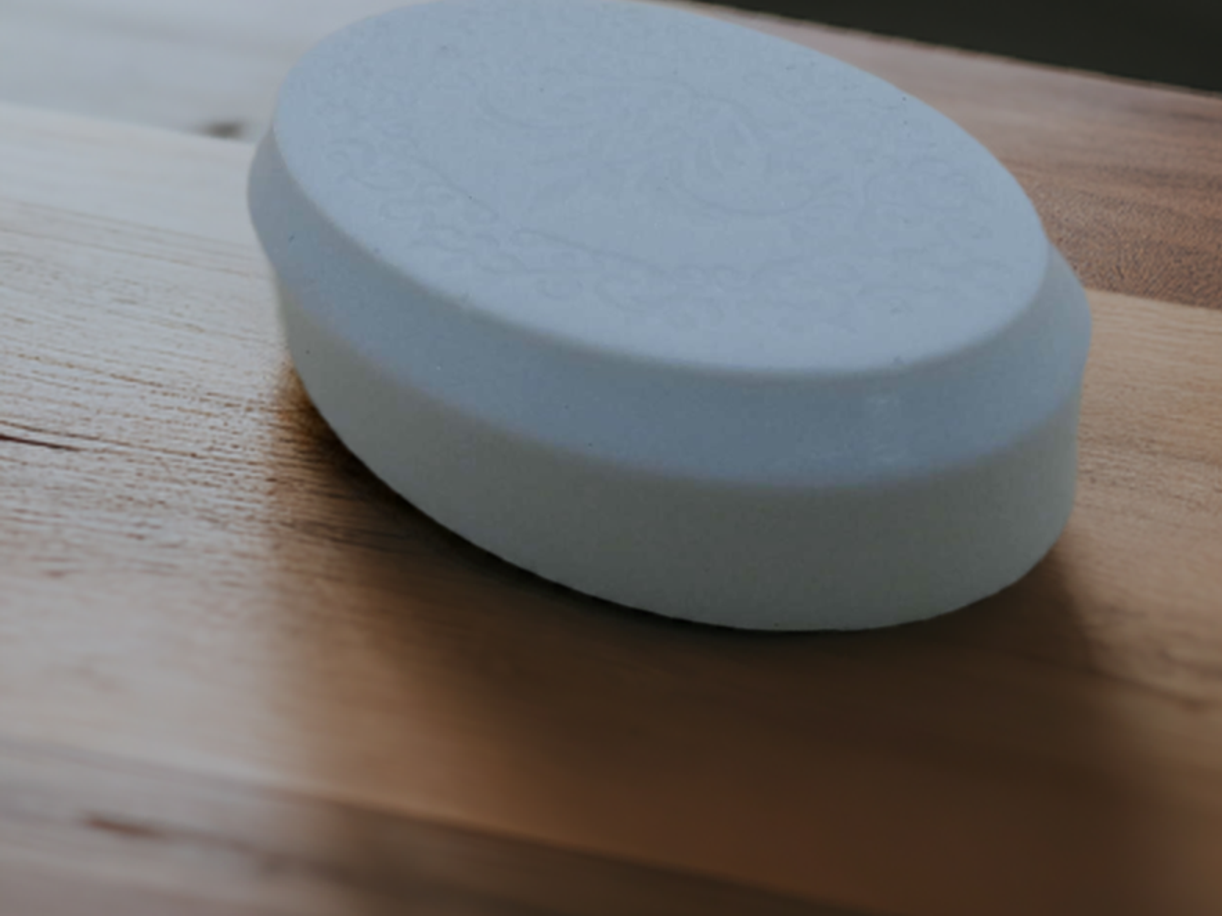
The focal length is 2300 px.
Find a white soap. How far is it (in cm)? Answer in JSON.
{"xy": [676, 309], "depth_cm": 21.4}
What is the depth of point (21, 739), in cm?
20.2
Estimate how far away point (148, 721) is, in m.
0.205
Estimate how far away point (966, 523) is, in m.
0.216
